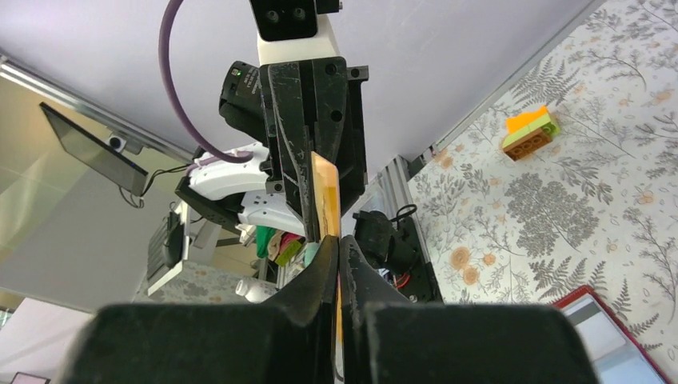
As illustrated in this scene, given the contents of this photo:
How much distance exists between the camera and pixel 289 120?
0.223 m

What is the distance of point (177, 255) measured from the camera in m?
0.745

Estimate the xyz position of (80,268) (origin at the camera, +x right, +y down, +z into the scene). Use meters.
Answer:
(-1.428, 0.395, 1.864)

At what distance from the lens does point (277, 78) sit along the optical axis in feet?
0.746

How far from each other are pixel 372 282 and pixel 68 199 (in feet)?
8.345

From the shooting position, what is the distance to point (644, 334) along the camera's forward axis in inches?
13.47

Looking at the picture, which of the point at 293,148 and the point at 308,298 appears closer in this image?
the point at 308,298

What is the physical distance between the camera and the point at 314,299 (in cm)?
7.8

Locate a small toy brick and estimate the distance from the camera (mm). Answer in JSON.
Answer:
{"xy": [529, 132], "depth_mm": 531}

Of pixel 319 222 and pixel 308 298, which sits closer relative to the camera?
pixel 308 298

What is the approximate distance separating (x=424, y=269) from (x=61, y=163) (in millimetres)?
2529

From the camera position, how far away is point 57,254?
184.6 centimetres

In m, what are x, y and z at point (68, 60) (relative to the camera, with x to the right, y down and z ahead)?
(-0.549, -0.272, 0.686)

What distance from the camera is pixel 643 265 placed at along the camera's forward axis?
1.208 feet

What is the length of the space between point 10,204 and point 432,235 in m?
3.012

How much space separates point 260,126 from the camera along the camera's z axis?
339 mm

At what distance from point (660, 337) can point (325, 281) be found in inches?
16.09

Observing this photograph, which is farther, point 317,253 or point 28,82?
point 28,82

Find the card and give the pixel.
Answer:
(325,200)
